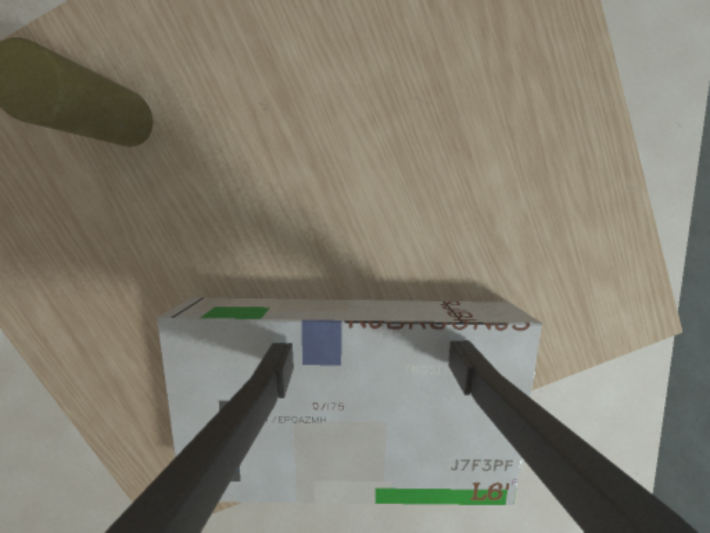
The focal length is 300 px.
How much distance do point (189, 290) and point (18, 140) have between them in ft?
0.374

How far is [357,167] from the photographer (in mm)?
160

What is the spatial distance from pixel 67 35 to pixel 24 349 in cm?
17.7

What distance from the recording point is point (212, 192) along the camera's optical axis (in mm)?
163

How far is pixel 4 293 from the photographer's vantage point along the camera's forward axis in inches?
6.88

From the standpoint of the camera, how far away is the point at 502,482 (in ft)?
0.535

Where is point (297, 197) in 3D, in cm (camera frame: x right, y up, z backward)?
(-3.1, 3.7, -16.3)

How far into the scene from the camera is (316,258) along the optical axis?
17.0 cm

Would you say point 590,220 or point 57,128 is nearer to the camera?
point 57,128

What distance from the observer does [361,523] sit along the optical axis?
0.211 metres

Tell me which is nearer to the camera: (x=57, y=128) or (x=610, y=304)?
(x=57, y=128)

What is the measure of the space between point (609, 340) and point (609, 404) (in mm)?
45

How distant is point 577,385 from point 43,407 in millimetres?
338

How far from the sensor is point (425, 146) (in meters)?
0.158

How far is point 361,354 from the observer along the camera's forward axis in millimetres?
147

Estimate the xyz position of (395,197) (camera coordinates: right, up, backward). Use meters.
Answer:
(0.022, 0.037, -0.163)
